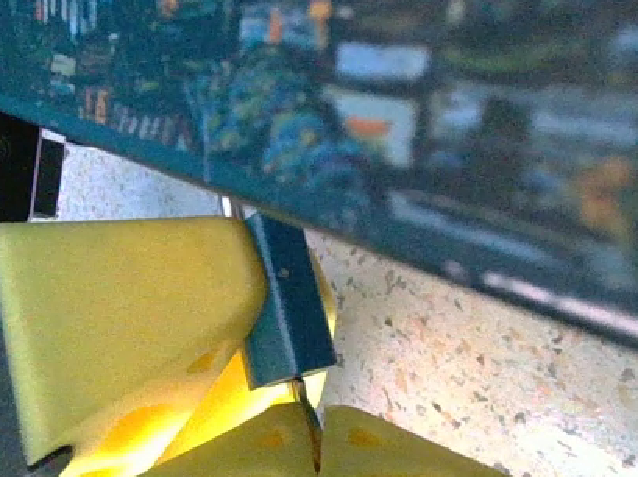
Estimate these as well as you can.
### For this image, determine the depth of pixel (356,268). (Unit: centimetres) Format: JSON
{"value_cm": 14.3}

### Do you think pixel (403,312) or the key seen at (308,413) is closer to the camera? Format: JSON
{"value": "key seen at (308,413)"}

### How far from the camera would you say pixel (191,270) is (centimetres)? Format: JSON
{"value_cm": 9.0}

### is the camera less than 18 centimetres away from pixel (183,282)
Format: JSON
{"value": true}

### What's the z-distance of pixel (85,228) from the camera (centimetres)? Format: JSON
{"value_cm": 8.8}

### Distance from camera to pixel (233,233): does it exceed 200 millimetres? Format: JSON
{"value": false}

